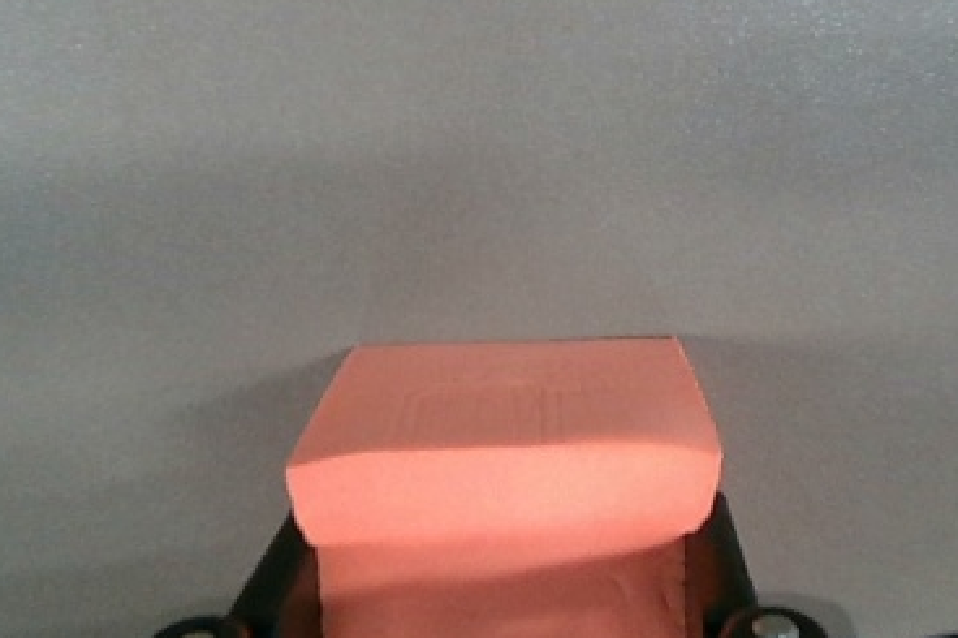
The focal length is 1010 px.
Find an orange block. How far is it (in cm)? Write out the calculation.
Pixel: (498, 496)
Opposite edges: (321, 566), (683, 566)
Span in the image = 683 - 321 = 362 px
True span: about 5.0 cm
Depth = focal length * true span / span in the image = 1010 * 5.0 / 362 = 14.0 cm
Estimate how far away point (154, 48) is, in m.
0.188
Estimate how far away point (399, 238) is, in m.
0.194
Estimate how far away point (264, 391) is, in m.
0.194
